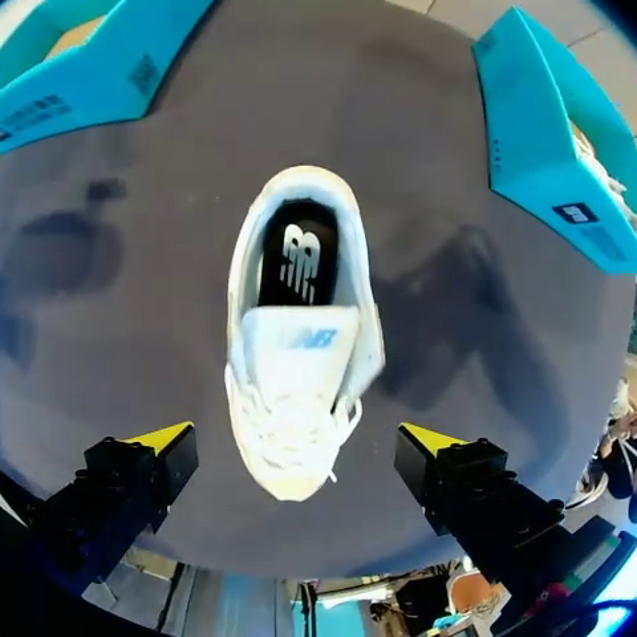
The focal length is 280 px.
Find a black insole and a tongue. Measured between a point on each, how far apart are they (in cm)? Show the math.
Black insole: at (300, 235), depth: about 20.4 cm
Tongue: at (300, 345), depth: about 15.5 cm
Offset across the image: about 7.9 cm
Depth offset = 20.4 - 15.5 = 4.9 cm
Straight-line distance = sqrt(offset across the image^2 + depth offset^2) = sqrt(7.9^2 + 4.9^2) = 9.3 cm
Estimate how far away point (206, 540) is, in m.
0.307
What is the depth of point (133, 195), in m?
0.229
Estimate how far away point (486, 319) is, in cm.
27.3
